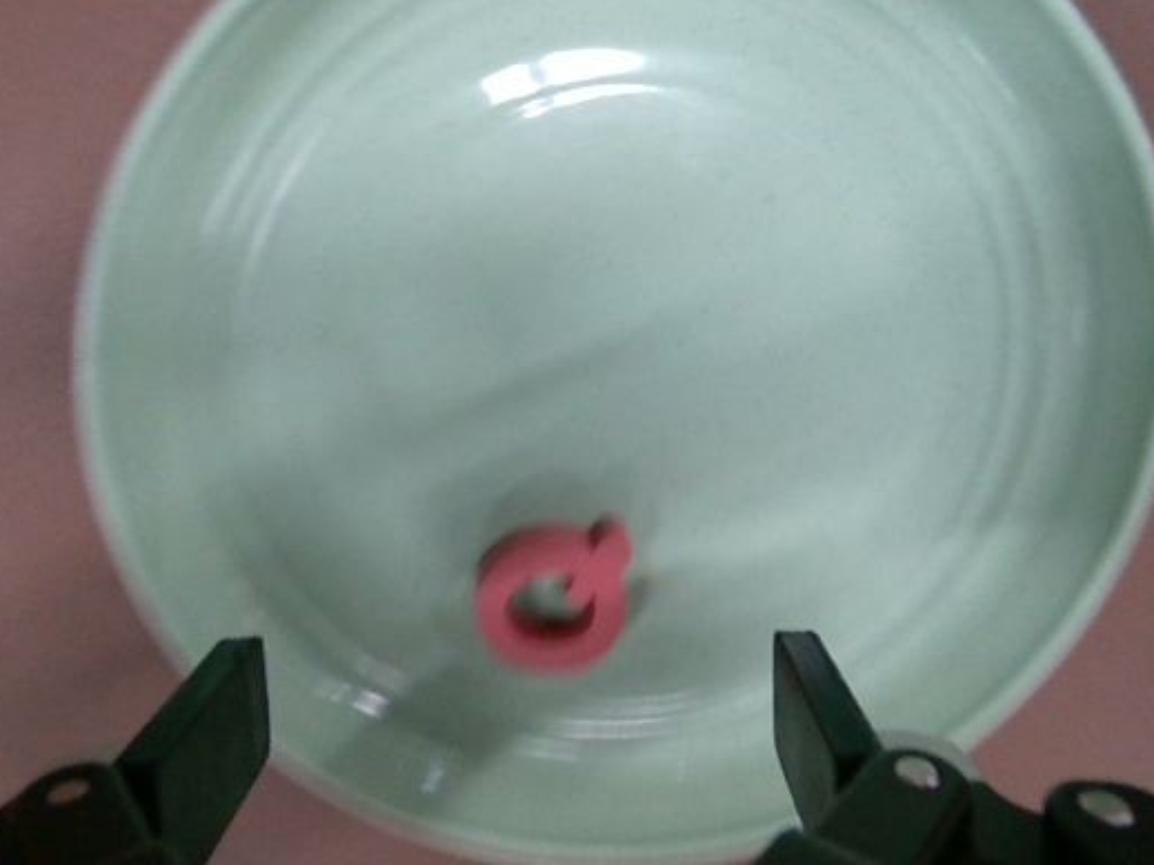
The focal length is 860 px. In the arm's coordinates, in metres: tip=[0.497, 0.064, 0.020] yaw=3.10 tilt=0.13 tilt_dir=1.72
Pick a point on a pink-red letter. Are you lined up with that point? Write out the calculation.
Pink-red letter: at (559, 597)
Going straight down, the gripper lands at: (521, 600)
Error right in the picture ≈ 0.008 m
Error up in the picture ≈ -0.002 m
Picture right, in the arm's axes = (cos(yaw), sin(yaw)) = (cos(3.10), sin(3.10)) = (-0.999, 0.042)
Picture up, in the arm's axes = (-sin(yaw), cos(yaw)) = (-0.042, -0.999)
Move = error right × picture right + error up × picture up = 0.008 × (-0.999, 0.042) + (-0.002) × (-0.042, -0.999) = (-0.008, 0.002) m
Goal = tip + move = (0.497, 0.064) + (-0.008, 0.002) = (0.489, 0.066) m
Length of the move = √((-0.008)² + 0.002²) = 0.008 m
Lined up (within 0.02 m)? 0.008 < 0.02, so yes
